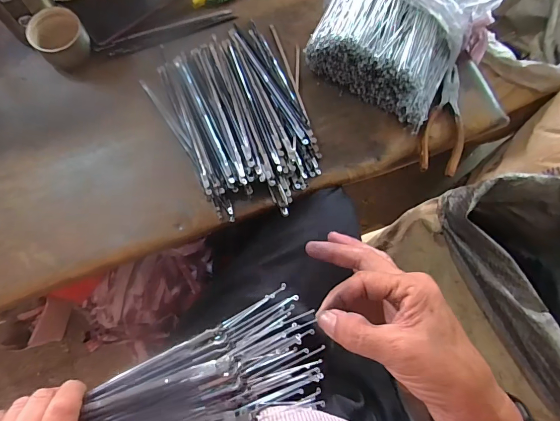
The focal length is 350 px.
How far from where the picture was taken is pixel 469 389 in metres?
0.234

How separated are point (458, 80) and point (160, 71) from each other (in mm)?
393

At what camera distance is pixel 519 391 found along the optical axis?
0.554m

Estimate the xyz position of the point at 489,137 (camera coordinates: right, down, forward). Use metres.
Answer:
(0.524, -0.188, 0.925)

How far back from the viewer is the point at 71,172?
41.2 centimetres

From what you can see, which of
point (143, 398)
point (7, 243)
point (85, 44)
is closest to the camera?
point (143, 398)

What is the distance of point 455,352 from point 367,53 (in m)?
0.305

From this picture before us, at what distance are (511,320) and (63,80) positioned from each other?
2.227 ft

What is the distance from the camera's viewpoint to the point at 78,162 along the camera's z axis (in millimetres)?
417

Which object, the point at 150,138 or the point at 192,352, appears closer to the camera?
the point at 192,352

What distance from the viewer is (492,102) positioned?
1.599 feet

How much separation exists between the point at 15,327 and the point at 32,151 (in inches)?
23.81

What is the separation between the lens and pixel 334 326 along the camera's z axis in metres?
0.250

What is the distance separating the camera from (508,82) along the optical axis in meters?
0.747

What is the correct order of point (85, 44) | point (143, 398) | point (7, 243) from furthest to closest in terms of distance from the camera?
point (85, 44), point (7, 243), point (143, 398)

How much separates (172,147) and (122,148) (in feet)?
0.217

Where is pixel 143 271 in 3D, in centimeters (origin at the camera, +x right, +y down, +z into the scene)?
(-32.2, 13.8, 80.3)

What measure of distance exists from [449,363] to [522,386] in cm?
42.4

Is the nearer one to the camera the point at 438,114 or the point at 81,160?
the point at 81,160

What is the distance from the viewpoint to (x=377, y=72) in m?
0.406

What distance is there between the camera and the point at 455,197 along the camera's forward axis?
1.830 feet

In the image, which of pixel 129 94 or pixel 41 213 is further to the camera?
pixel 129 94

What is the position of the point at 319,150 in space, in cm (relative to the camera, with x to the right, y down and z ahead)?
(4.7, -7.7, 44.4)
